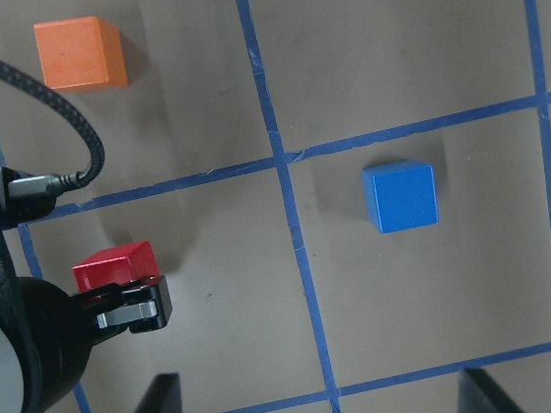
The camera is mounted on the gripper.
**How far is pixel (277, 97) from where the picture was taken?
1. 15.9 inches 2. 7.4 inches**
1

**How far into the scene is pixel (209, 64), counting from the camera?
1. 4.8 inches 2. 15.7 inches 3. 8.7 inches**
2

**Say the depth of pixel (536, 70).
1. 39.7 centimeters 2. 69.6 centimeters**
1

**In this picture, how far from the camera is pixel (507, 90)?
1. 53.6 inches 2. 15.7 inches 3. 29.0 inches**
2

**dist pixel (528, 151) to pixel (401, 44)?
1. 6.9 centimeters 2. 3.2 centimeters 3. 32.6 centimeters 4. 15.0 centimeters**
4

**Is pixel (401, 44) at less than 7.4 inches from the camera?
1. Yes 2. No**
2

